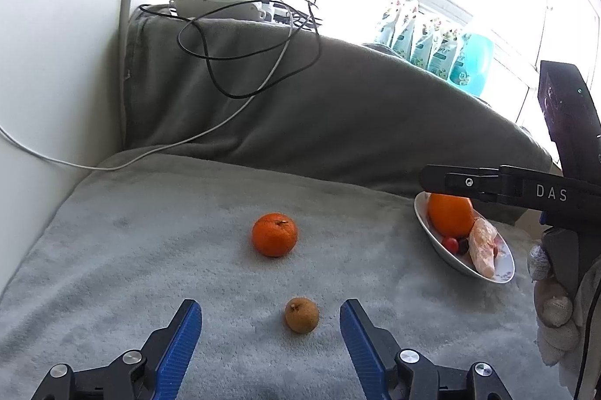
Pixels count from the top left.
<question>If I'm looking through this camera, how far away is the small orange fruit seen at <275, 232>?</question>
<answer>~23.2cm</answer>
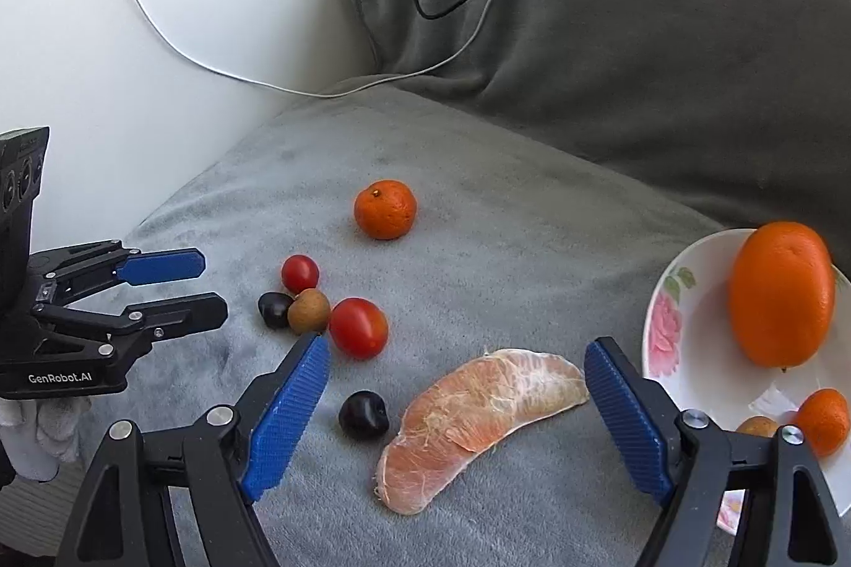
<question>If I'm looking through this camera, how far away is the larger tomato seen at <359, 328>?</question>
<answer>~18.3cm</answer>
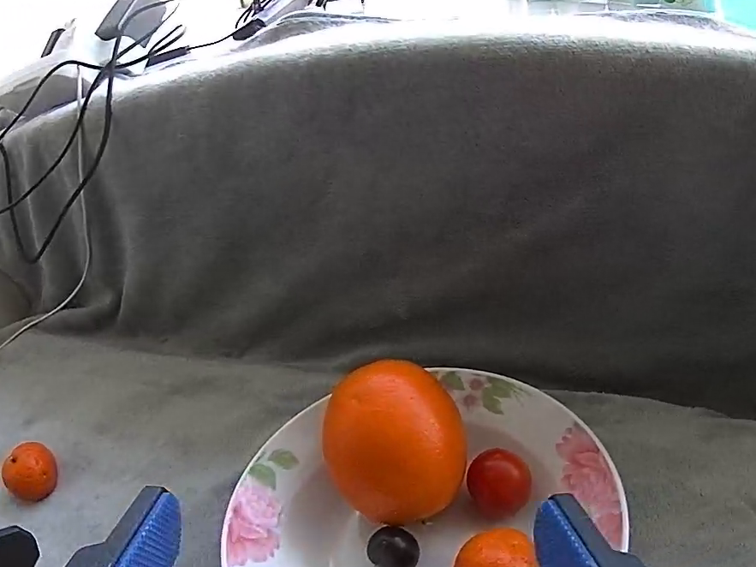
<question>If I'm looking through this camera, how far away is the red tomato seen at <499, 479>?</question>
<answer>~22.5cm</answer>
